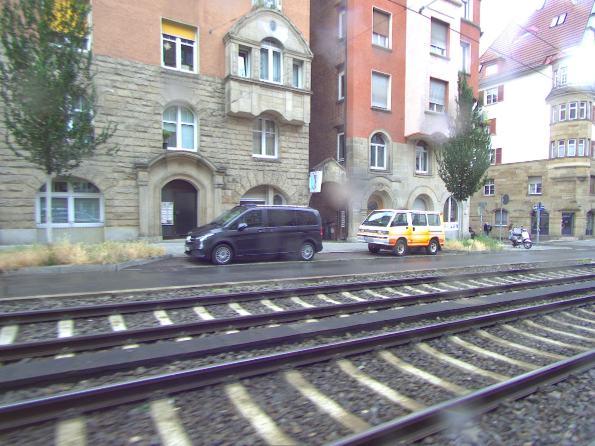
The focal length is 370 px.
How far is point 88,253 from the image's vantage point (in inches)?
379

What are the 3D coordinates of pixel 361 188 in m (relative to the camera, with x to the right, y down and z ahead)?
(3.62, -1.85, 20.97)

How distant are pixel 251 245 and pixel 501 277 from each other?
7453 mm

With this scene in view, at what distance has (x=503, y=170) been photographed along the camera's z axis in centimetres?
4029

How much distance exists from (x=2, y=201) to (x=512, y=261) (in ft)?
58.6

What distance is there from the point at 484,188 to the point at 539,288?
38.8 meters

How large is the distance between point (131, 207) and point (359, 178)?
1219 centimetres

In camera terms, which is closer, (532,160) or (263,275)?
(263,275)

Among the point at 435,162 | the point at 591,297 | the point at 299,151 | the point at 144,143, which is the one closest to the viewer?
the point at 591,297

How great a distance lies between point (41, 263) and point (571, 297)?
466 inches

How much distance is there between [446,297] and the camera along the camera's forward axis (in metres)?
7.52

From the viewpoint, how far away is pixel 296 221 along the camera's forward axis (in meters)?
13.0

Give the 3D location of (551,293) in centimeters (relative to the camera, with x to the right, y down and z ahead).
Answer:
(555, 147, 824)

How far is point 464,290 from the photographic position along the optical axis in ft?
26.5

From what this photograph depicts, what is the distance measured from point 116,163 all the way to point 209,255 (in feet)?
19.4

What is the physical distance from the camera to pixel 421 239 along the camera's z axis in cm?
1682

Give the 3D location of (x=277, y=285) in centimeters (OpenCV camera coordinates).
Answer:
(-43, 127, 770)

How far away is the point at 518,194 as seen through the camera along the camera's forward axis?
128 feet

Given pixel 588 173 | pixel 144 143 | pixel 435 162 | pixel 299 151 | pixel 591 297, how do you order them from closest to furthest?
pixel 591 297
pixel 144 143
pixel 299 151
pixel 435 162
pixel 588 173

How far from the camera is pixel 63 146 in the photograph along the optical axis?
10.5 meters

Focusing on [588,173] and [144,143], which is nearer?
[144,143]

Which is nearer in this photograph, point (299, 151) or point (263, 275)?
point (263, 275)

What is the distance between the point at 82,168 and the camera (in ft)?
43.8
